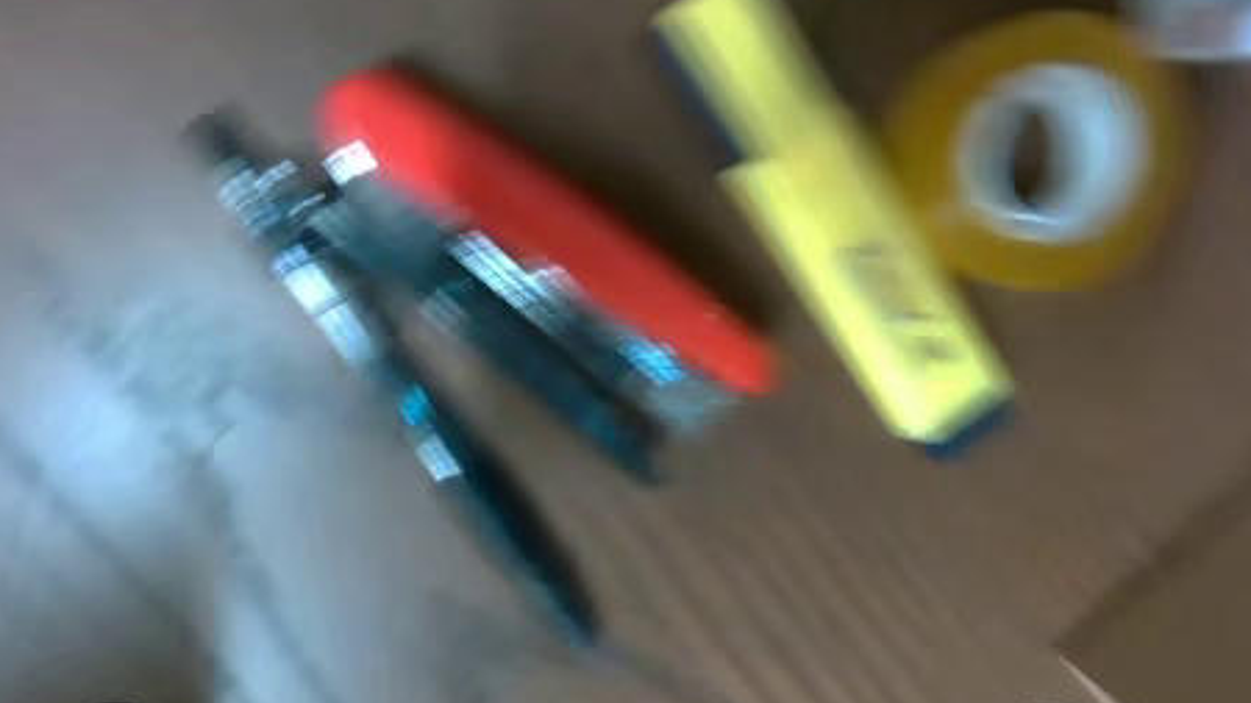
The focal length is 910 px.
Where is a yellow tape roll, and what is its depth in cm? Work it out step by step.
Pixel: (1055, 73)
Edge pixels: (918, 217), (1176, 87)
Apparent size = sqrt((1176 - 918)^2 + (217 - 87)^2) = 289 px
Actual size: about 5.8 cm
Distance from the camera = focal length * actual size / apparent size = 910 * 5.8 / 289 = 18.3 cm
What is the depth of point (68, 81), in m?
0.177
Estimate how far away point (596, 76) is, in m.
0.188
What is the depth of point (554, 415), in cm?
20.7
